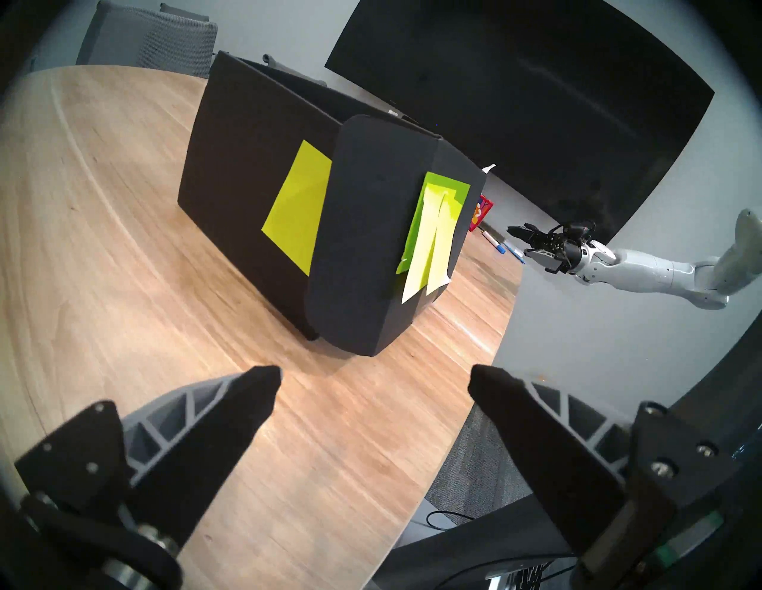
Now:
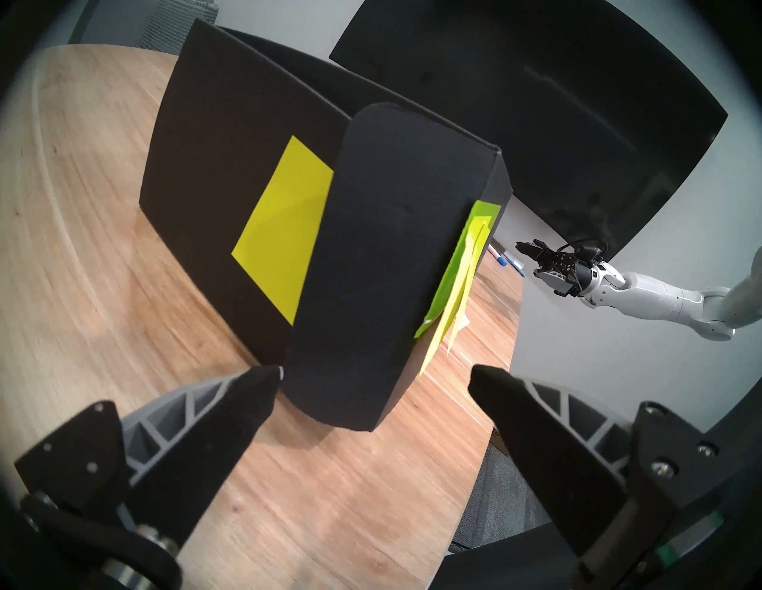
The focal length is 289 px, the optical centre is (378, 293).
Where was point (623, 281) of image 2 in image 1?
[613, 257]
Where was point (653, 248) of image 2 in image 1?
[651, 228]
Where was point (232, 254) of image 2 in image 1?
[262, 229]
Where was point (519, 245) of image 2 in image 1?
[511, 229]
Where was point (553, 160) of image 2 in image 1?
[546, 148]
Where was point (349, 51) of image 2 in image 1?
[345, 57]
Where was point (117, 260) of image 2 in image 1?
[167, 243]
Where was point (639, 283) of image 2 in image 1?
[629, 258]
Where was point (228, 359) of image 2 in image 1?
[259, 312]
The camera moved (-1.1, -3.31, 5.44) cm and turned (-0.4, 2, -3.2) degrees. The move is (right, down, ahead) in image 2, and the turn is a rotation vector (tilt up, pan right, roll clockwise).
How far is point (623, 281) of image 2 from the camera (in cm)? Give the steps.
Same point in image 1: (613, 257)
Lens distortion: too large to triangulate
Depth ≈ 58.7 cm
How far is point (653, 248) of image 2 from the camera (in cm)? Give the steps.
Same point in image 1: (651, 228)
Lens distortion: too large to triangulate
Depth ≈ 105.2 cm
